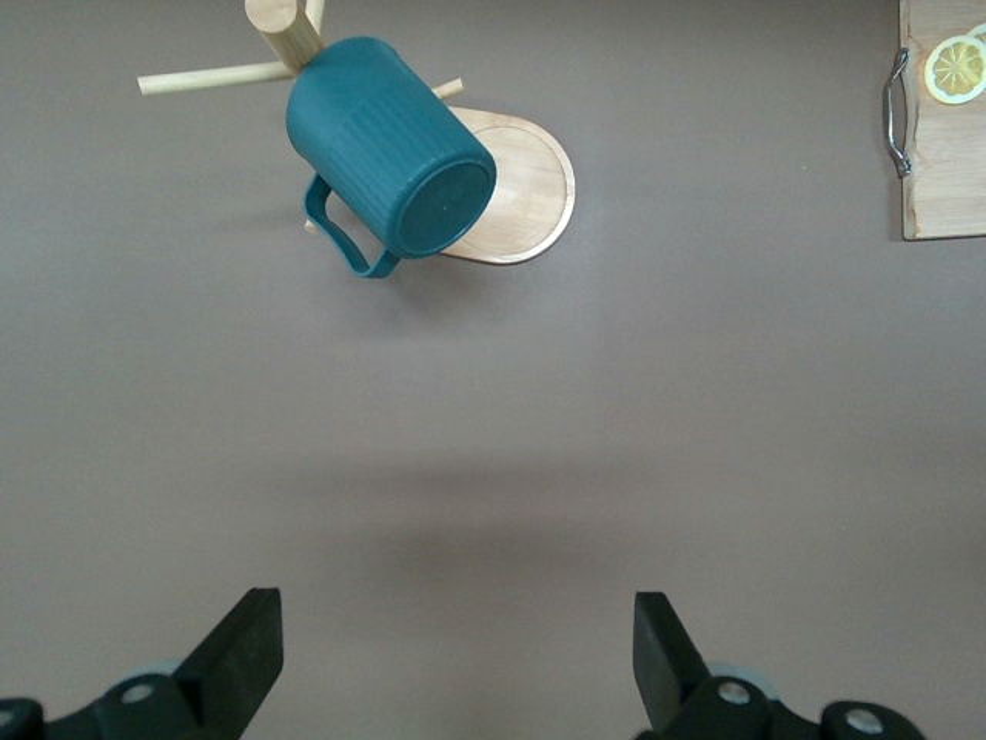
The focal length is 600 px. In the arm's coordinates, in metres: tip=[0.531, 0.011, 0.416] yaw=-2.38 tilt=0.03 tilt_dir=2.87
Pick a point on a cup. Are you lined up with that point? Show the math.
Cup: pixel (393, 167)
Where the gripper would land: (481, 391)
Gap right in the image ≈ -0.037 m
Gap up in the image ≈ 0.153 m
Image right, in the arm's axes = (cos(yaw), sin(yaw)) = (cos(-2.38), sin(-2.38)) = (-0.724, -0.690)
Image up, in the arm's axes = (-sin(yaw), cos(yaw)) = (0.690, -0.724)
Move = gap right × image right + gap up × image up = -0.037 × (-0.724, -0.690) + 0.153 × (0.690, -0.724) = (0.132, -0.085) m
New position = tip + move = (0.531, 0.011) + (0.132, -0.085) = (0.663, -0.074) m
Distance to move = √(0.132² + (-0.085)²) = 0.157 m
Lined up (within 0.02 m)? 0.157 ≥ 0.02, so no
